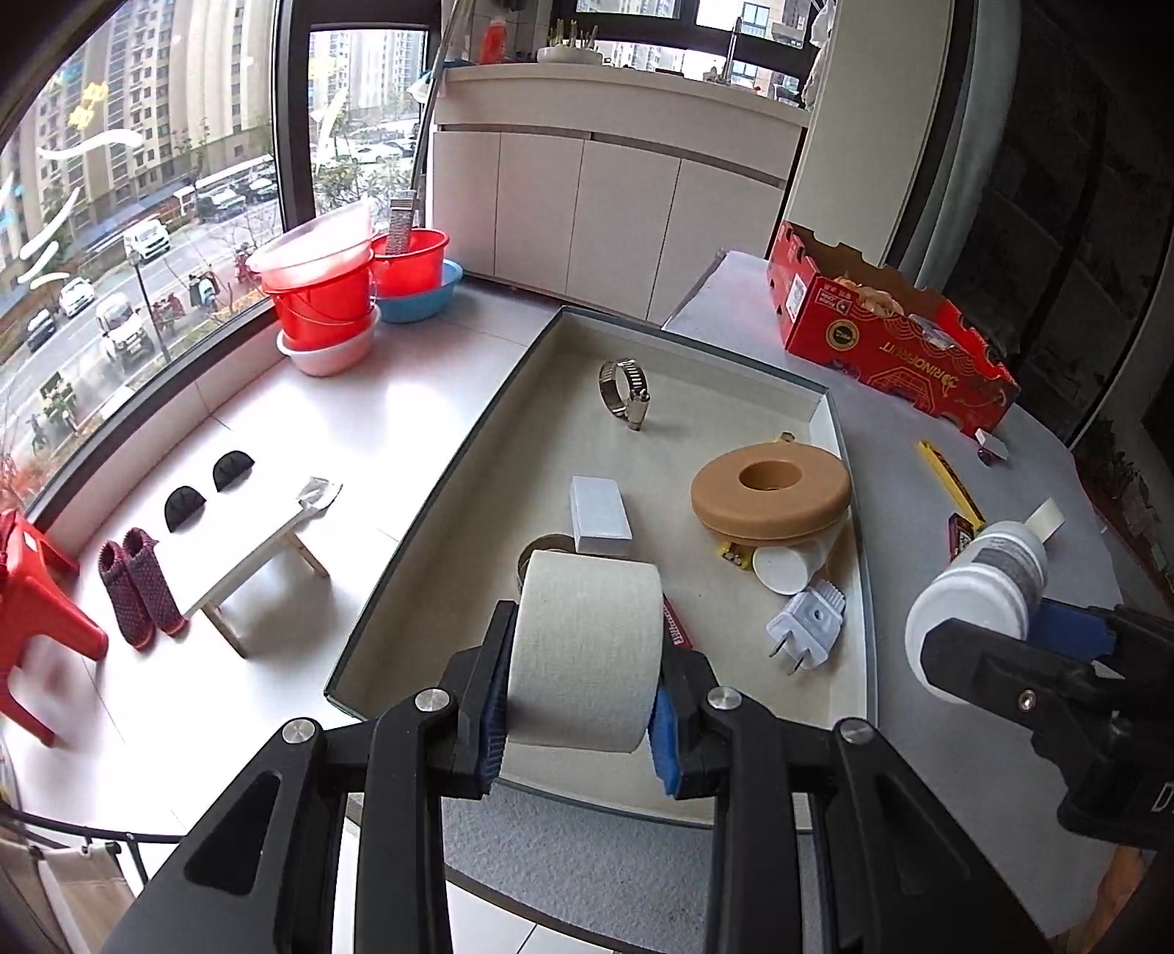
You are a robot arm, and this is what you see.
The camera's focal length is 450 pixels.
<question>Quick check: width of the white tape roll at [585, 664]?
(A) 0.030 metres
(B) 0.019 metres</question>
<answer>(A)</answer>
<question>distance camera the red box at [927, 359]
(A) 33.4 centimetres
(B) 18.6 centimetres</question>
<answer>(A)</answer>
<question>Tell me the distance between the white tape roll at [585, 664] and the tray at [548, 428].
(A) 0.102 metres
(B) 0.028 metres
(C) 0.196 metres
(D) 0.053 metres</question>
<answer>(C)</answer>
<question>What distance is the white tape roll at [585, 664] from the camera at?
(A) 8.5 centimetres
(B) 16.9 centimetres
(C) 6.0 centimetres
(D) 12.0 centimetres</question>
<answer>(A)</answer>
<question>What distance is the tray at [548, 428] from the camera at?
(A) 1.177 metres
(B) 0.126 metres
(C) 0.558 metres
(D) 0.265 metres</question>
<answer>(D)</answer>
